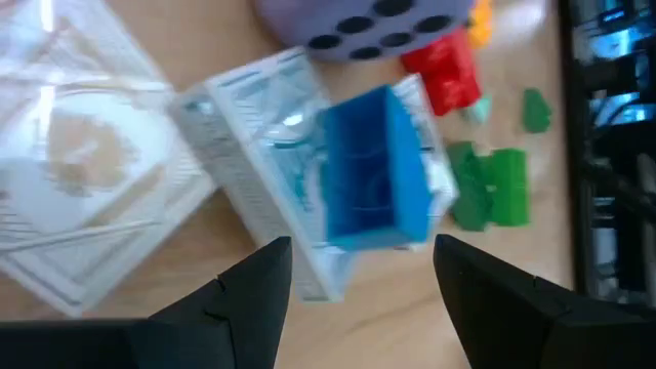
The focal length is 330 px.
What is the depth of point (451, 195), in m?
0.230
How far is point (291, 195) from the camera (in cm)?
12.0
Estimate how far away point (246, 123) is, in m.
0.115
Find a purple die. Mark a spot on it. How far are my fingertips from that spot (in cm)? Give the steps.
Where the fingertips would meet: pixel (361, 246), depth ≈ 11.0 cm
Purple die: pixel (346, 30), depth ≈ 14.3 cm
Forward = object depth − fingertip depth = 14.3 − 11.0 = 3.3 cm
Right of the fingertips ≈ -0.3 cm
Down from the fingertips ≈ -8.7 cm
Total distance = √(forward² + right² + down²) = √(3.3² + (-0.3)² + (-8.7)²) = 9.3 cm
